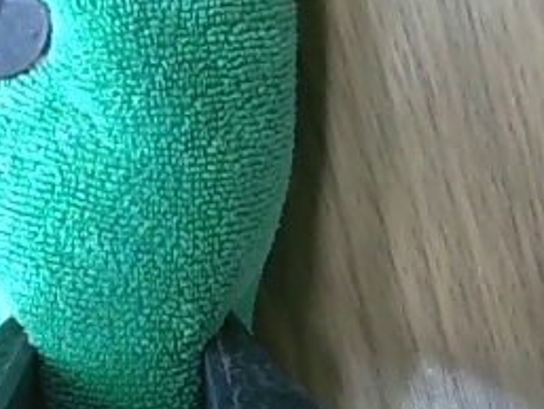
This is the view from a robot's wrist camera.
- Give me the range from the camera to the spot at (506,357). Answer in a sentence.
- Its depth is about 13.5 cm.
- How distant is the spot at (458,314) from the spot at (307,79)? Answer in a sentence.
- It comes to 4.6 cm.
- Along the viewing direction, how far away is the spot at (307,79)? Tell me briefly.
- Somewhere near 14.2 cm.
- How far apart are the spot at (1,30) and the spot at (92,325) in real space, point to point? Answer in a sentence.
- My estimate is 4.4 cm.
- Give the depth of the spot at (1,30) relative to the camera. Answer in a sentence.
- Its depth is about 11.3 cm.
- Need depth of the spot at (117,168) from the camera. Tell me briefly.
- About 11.4 cm.
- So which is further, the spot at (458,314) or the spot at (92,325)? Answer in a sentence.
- That would be the spot at (458,314).
